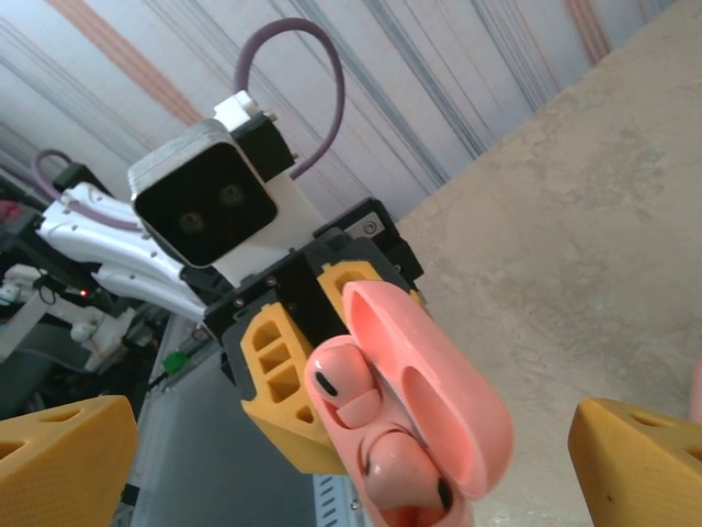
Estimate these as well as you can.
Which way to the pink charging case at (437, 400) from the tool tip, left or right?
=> right
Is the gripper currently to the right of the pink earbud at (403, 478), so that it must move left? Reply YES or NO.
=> NO.
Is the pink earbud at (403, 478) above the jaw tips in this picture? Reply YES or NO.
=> NO.
